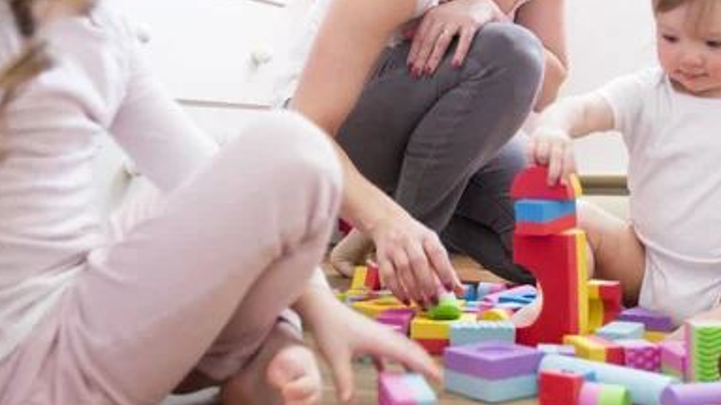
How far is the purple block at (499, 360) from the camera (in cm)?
95.7
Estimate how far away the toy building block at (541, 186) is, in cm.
114.1
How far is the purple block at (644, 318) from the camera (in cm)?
123.9
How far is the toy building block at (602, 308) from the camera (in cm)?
125.7
